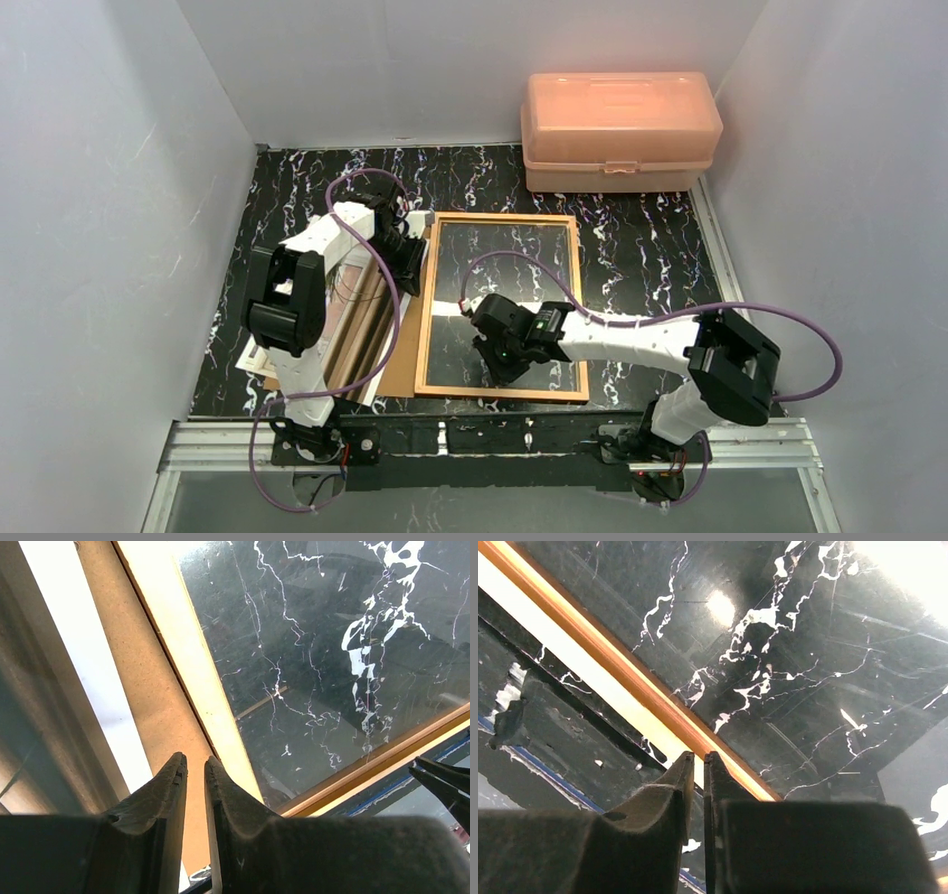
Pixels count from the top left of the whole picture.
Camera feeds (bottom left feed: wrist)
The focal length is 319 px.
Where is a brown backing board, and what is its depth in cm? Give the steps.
Position in the image: (150, 673)
Endpoints: (130, 709), (183, 690)
Size in pixels = sqrt((183 - 130)^2 + (709 - 690)^2) = 56 px
True size ≈ 2.9 cm
Depth = focal length * true size / size in pixels = 319 * 2.9 / 56 = 16.5 cm
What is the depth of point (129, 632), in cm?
13.7
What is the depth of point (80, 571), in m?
0.115
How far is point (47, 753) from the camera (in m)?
0.160
